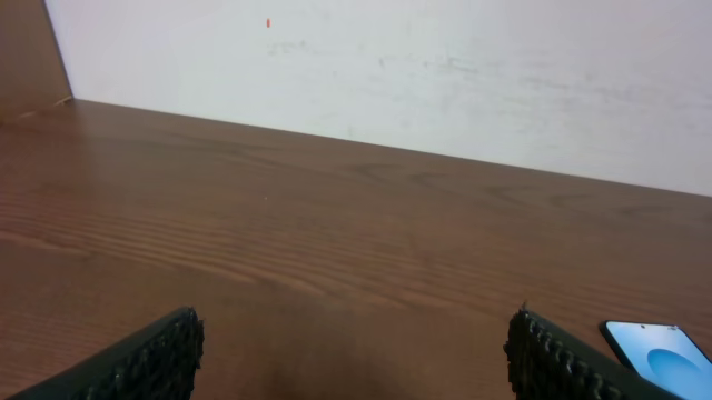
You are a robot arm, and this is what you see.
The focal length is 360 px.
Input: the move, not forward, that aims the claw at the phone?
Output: Right: 9.9 inches, down: 6.9 inches.
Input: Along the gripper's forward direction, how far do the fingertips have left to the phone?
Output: 5.7 inches.
